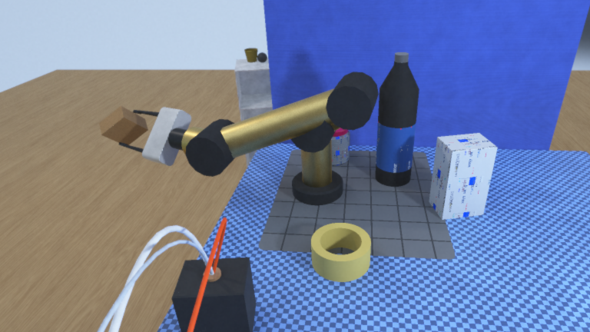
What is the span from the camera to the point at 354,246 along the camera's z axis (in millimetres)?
767

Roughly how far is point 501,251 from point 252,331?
485 mm

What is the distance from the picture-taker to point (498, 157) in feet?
3.499

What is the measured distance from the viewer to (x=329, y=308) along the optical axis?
655mm

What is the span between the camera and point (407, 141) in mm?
914

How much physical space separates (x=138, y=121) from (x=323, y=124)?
51.9 centimetres

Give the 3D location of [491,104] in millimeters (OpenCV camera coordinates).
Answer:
(640, -199, 1278)

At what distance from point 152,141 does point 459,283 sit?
72.3cm

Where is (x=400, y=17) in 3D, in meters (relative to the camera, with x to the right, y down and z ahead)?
(0.320, -0.450, 1.199)

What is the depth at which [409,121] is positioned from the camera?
89.0cm

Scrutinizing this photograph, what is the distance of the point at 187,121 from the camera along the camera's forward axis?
0.975 meters

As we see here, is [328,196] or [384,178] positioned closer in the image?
[328,196]

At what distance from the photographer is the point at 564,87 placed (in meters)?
1.214

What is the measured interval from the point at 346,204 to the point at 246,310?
402 mm

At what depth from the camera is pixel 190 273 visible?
59.7 centimetres

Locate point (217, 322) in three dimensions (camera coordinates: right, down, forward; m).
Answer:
(-0.111, 0.226, 0.583)

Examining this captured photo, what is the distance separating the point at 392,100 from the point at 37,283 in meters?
2.095

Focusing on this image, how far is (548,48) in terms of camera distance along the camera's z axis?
3.835ft

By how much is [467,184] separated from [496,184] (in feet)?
0.652
